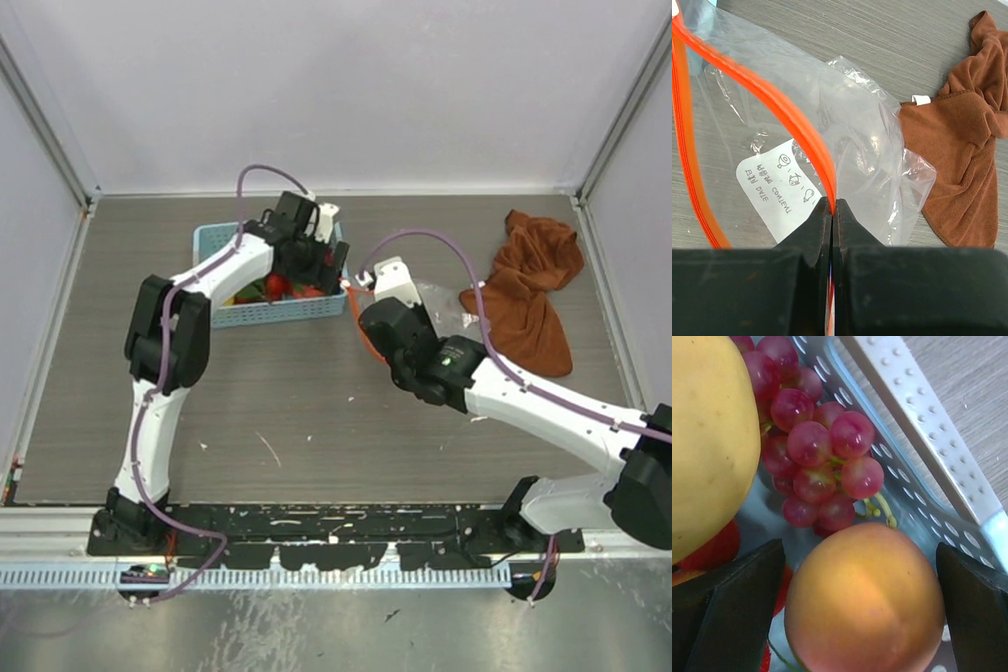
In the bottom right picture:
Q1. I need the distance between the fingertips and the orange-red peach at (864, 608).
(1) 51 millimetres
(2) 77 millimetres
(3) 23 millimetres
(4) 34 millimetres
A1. (1) 51 millimetres

